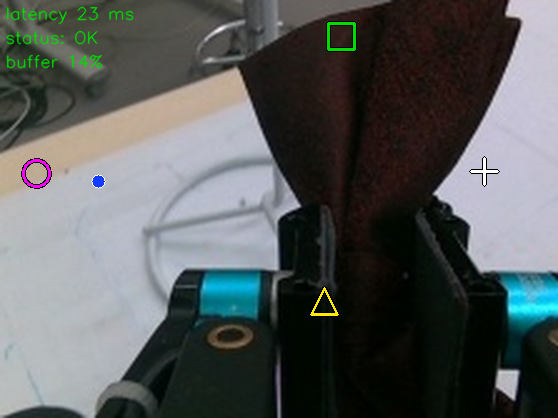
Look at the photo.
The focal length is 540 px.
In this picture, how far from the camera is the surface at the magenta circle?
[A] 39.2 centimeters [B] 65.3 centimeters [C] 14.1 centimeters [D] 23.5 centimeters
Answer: A
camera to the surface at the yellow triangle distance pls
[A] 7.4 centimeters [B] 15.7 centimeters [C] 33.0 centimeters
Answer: A
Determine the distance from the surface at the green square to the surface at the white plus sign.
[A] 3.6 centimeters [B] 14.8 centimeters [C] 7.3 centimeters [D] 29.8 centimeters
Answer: D
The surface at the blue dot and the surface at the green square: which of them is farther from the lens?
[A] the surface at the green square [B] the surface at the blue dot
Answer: B
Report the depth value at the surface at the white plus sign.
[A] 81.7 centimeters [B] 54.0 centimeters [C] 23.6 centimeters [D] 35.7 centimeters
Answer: D
